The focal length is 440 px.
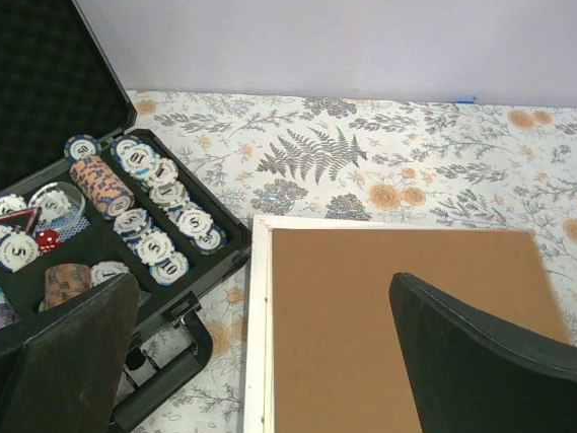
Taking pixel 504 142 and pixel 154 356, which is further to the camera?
pixel 504 142

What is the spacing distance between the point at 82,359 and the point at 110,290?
23 mm

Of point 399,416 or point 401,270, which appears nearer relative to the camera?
point 399,416

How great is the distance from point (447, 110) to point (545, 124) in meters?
0.157

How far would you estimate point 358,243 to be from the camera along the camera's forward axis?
0.522 m

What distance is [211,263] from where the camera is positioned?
1.443 ft

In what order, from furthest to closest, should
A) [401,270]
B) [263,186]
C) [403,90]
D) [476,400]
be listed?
[403,90], [263,186], [401,270], [476,400]

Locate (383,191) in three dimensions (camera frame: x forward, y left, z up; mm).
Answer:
(584, -125, 33)

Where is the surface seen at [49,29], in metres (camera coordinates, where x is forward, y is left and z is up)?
(0.454, 0.255, 0.199)

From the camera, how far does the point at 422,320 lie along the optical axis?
11.9 centimetres

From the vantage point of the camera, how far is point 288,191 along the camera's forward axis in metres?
0.565

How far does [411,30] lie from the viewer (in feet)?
1.924

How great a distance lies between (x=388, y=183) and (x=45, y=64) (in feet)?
1.425

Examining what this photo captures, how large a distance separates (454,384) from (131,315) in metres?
0.097

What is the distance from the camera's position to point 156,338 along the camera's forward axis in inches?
17.44

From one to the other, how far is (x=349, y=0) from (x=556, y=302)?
1.441 ft

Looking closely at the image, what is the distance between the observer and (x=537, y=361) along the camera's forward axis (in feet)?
0.240

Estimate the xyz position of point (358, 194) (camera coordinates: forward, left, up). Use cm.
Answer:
(57.6, -9.1, 2.9)

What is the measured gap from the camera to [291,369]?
16.73 inches

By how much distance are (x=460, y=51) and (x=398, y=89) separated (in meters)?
0.099

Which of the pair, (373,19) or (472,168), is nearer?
(373,19)

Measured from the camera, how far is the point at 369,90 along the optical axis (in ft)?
2.195

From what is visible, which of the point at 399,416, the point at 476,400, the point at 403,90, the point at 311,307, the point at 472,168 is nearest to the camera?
the point at 476,400
